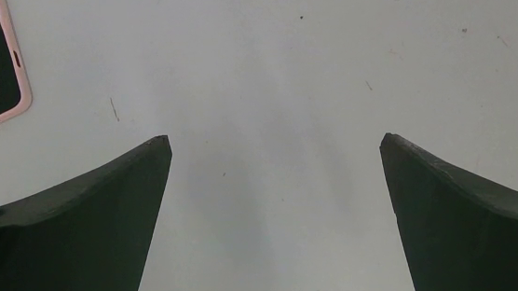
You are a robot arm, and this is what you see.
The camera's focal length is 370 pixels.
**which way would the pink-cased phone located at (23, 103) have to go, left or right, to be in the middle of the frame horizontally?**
right

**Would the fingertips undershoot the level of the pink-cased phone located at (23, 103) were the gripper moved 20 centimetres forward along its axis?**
nope

